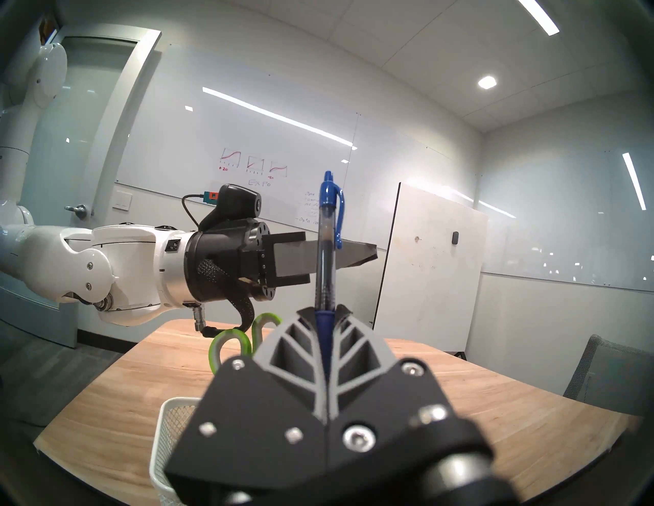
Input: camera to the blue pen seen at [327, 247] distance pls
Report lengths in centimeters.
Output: 13.9 centimeters.
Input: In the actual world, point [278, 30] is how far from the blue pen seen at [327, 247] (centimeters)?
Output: 269.6 centimeters.
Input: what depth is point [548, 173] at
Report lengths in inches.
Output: 82.5 inches.
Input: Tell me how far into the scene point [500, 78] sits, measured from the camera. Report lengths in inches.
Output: 78.4 inches.
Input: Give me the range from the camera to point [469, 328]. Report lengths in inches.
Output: 96.7 inches.
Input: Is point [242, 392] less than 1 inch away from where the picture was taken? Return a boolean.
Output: False
